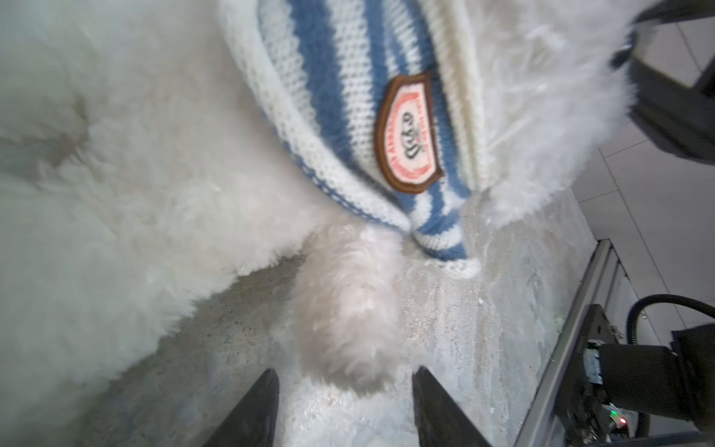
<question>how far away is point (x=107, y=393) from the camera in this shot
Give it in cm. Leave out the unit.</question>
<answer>9.8</answer>
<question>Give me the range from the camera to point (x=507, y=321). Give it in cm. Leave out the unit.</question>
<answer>25.1</answer>
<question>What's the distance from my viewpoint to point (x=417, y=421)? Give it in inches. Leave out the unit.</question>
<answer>3.5</answer>
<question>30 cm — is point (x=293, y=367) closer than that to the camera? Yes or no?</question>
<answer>yes</answer>
